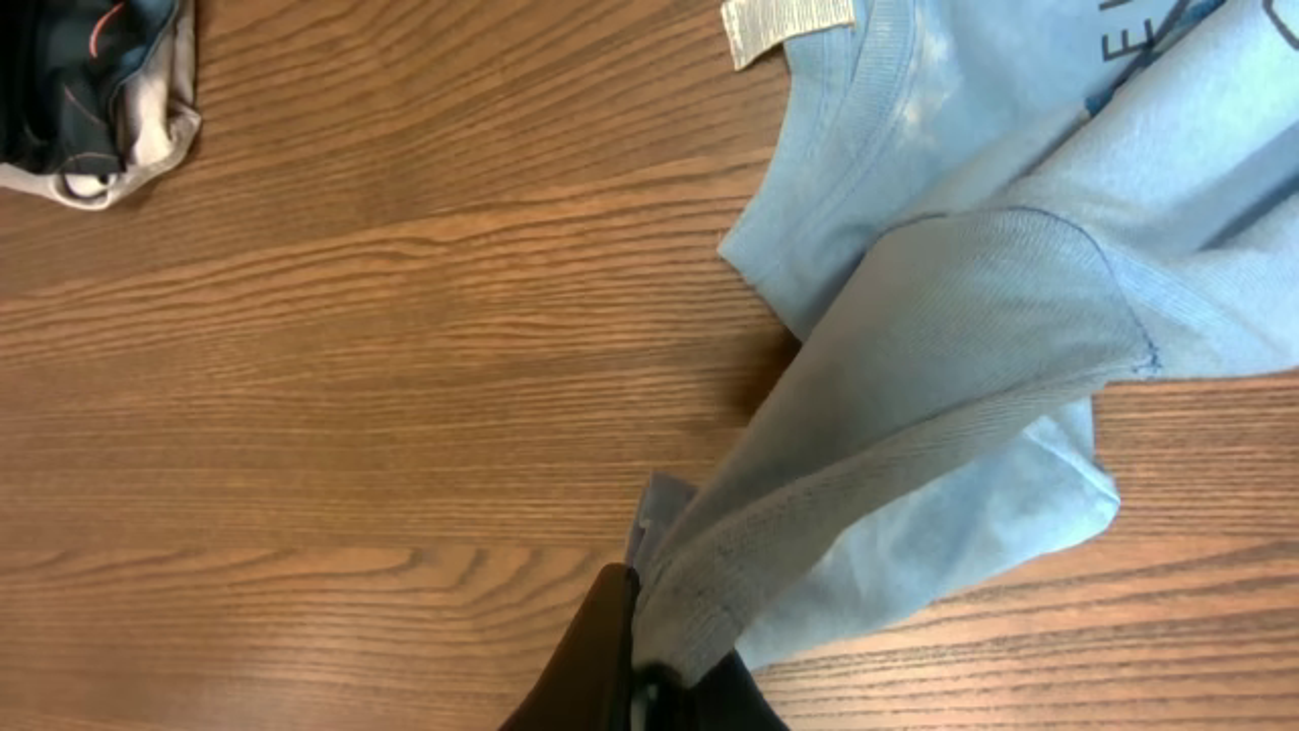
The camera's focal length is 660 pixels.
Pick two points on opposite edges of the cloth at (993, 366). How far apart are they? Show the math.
Real size: about 13.1 cm
Edges: (887, 227), (1107, 516)
Apparent size = sqrt((1107 - 887)^2 + (516 - 227)^2) = 363 px
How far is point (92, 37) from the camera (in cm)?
27.6
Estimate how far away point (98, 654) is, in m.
0.430
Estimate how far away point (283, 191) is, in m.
0.324
